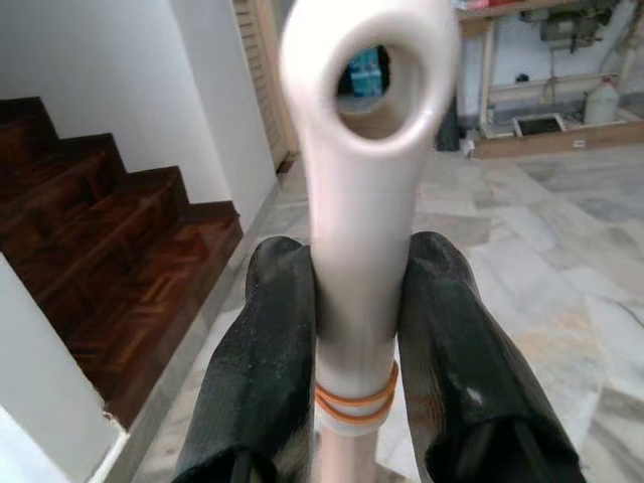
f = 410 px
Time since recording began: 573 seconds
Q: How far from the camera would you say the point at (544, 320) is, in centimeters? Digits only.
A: 106.3
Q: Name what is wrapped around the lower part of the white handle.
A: orange bands
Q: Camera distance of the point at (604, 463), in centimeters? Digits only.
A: 77.0
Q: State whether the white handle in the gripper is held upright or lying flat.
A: upright
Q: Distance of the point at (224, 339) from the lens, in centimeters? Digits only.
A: 6.9
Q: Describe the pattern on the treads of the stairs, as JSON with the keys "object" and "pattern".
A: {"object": "stair treads", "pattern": "wood parquet"}
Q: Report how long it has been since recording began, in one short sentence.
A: It has been 573 seconds since recording began.
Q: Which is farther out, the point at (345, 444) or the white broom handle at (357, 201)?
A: point at (345, 444)
